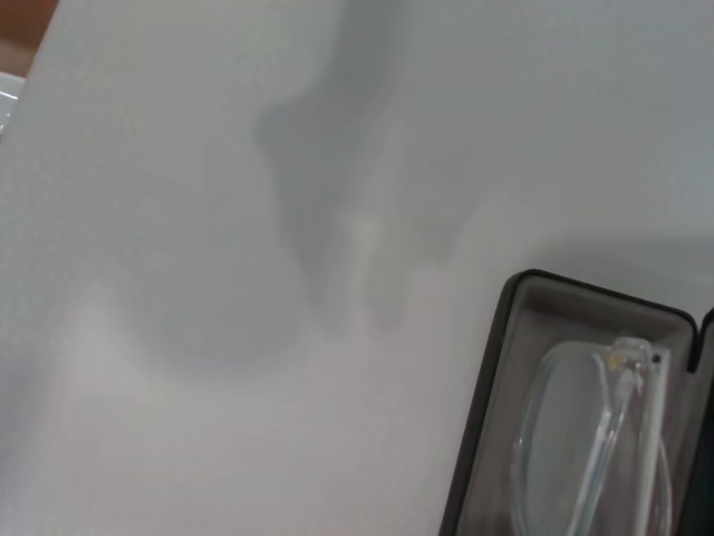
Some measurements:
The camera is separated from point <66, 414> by 9 in.
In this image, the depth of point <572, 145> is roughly 11 in.
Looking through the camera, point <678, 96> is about 11 in away.
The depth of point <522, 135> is 11 in.
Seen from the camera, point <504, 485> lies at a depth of 10 in.
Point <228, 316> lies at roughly 10 in from the camera.
